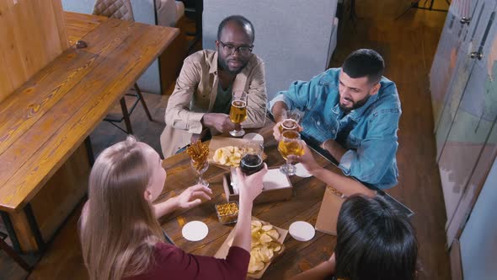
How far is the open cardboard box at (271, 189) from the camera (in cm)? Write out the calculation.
Edges: (224, 191), (291, 183)
True size ≈ 27.5 cm
Apparent size = √((291 − 224)² + (191 − 183)²) = 67 px
Focal length ≈ 430 px
Depth = focal length × true size / apparent size = 430 × 27.5 / 67 = 176.5 cm
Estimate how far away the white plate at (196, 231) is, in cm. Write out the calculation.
Edges: (181, 231), (208, 231)
True size ≈ 10.3 cm
Apparent size = 208 − 181 = 27 px
Depth = focal length × true size / apparent size = 430 × 10.3 / 27 = 164.0 cm
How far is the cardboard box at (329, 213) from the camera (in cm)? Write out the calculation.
Edges: (335, 189), (324, 233)
True size ≈ 17.7 cm
Apparent size = √((335 − 324)² + (233 − 189)²) = 45 px
Depth = focal length × true size / apparent size = 430 × 17.7 / 45 = 169.1 cm
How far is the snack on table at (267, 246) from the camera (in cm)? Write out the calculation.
Edges: (263, 221), (259, 273)
True size ≈ 18.7 cm
Apparent size = √((263 − 259)² + (273 − 221)²) = 52 px
Depth = focal length × true size / apparent size = 430 × 18.7 / 52 = 154.6 cm
